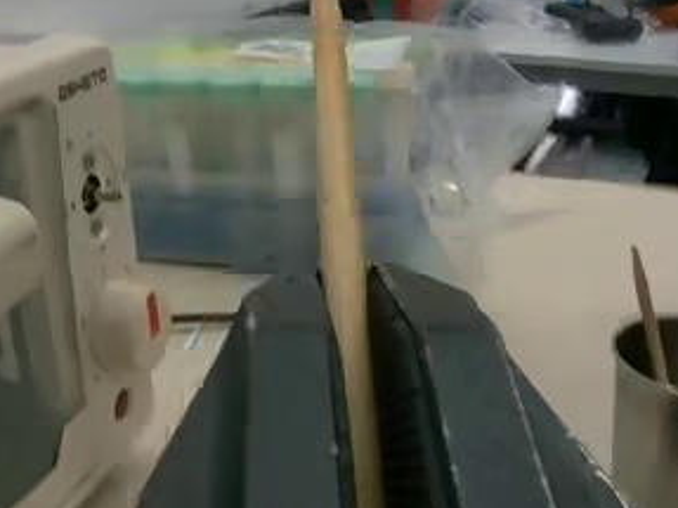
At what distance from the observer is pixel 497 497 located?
6.3cm

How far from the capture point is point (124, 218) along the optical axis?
1.168 ft

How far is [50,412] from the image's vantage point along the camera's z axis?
0.346 metres

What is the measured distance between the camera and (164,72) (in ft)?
2.043

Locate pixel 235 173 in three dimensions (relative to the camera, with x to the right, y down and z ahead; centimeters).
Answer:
(-7.1, -5.4, 62.2)

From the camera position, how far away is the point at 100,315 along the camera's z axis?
0.355 metres

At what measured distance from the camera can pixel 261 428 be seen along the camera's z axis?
67 millimetres

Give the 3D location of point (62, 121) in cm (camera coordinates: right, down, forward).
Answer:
(-9.7, -4.6, 31.8)

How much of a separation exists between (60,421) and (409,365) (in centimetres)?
30.2

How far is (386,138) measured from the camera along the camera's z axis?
0.578 m

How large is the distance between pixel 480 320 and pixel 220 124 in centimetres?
55.2

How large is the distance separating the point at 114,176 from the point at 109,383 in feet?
0.286

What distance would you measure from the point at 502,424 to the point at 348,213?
0.126 feet

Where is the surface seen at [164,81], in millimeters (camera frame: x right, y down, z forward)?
(-118, -116, 619)

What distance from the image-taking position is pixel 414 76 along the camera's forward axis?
0.568 m

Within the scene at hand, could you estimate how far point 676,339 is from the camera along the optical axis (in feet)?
1.239
